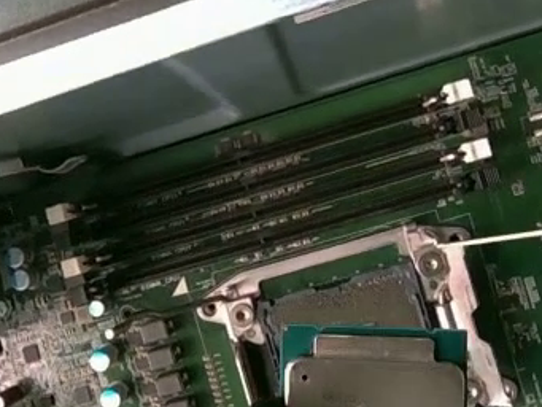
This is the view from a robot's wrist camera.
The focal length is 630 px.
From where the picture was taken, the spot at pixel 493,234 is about 22.7 centimeters away.
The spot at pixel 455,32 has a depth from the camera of 19.4 centimeters.
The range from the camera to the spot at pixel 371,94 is 22.8 centimeters.
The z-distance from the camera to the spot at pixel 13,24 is 8.7 centimeters.
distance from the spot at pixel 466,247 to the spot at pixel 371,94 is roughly 6.4 centimeters
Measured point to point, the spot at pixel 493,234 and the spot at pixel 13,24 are 18.5 centimeters apart.
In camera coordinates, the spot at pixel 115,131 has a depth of 20.9 centimeters.
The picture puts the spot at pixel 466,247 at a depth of 22.8 centimeters.
